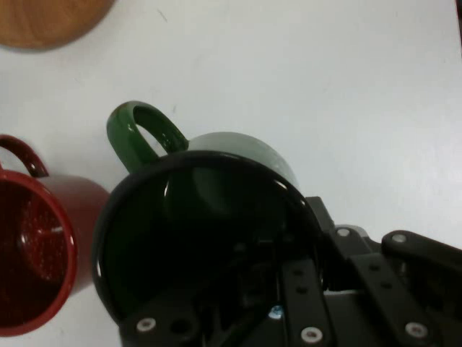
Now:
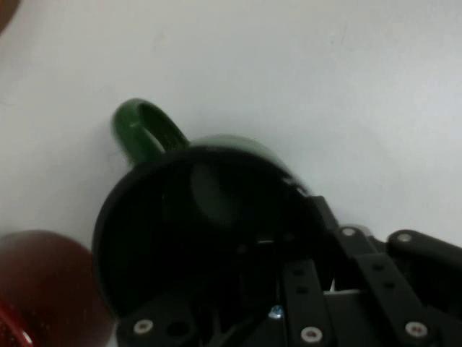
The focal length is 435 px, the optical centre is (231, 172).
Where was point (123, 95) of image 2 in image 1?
[168, 98]
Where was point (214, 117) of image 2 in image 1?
[227, 127]
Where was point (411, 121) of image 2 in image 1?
[364, 159]
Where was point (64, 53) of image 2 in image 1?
[134, 61]
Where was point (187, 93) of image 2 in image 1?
[212, 106]
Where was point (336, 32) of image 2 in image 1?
[325, 87]
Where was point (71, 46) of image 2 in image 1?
[140, 57]
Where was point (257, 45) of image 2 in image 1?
[268, 83]
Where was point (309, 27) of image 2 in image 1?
[307, 79]
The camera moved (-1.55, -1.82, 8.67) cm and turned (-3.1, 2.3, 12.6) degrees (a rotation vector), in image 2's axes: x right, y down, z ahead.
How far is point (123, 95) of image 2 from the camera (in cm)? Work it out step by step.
In image 1: (168, 98)
Lens distortion: small
Corrected for the turn = (168, 98) rotated by (3.1, -2.3, -12.6) degrees = (132, 91)
Disparity in x = 132 − 123 = 9 px, too small to triangulate
Depth ≈ 23.1 cm
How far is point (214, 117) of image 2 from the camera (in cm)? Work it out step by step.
In image 1: (227, 127)
Lens distortion: small
Corrected for the turn = (227, 127) rotated by (3.1, -2.3, -12.6) degrees = (197, 107)
Disparity in x = 197 − 214 = -17 px
Pixels from centre = 197 − 231 = -34 px
Depth = (focal length × move right − pixels from centre × move ahead) ÷ disparity = (435 × (-1.55) − (-34) × 8.67) ÷ (-17) = (-674.25 − (-294.78)) ÷ (-17) = -379.47 ÷ (-17) = 22.3 cm
